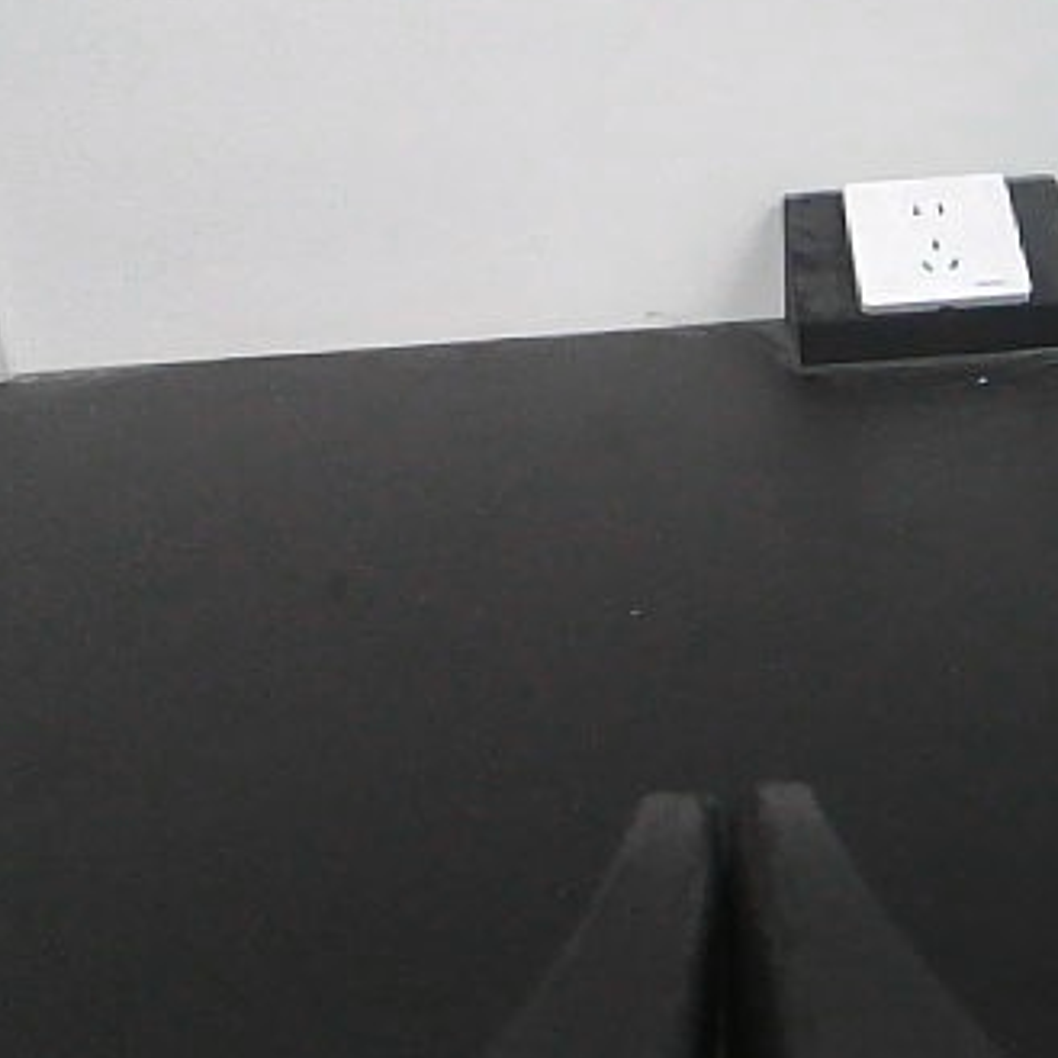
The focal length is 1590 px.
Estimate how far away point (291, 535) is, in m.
0.634
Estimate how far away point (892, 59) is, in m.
0.812
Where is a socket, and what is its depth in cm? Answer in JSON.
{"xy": [937, 271], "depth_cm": 78.6}
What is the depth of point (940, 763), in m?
0.455
